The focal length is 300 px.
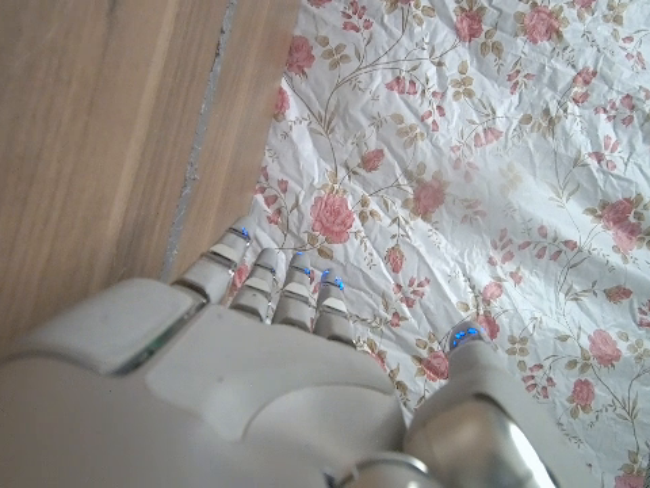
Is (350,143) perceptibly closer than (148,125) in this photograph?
No

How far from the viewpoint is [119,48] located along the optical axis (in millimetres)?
150

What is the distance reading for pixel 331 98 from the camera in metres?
0.527

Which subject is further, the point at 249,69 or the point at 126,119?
the point at 249,69

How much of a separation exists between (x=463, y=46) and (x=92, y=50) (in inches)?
22.51

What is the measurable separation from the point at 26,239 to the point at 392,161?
489mm

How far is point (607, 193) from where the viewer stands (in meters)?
0.546

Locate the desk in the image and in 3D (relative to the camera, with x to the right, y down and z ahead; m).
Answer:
(34,149), at (-0.112, -0.033, 0.118)

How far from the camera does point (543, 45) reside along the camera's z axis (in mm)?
526

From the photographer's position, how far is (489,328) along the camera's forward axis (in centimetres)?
52.6

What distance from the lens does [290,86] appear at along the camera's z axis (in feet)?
1.734

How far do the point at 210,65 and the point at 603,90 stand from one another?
2.115 ft

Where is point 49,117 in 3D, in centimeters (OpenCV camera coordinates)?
(-10.9, -4.6, 12.1)

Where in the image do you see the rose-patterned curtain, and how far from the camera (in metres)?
(522, 161), 0.542 metres

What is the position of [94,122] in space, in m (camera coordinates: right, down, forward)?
(-0.108, -0.052, 0.144)

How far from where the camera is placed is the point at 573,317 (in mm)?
545

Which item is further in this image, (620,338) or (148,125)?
(620,338)

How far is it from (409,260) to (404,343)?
0.133 m

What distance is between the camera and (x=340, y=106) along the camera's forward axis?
1.729 feet
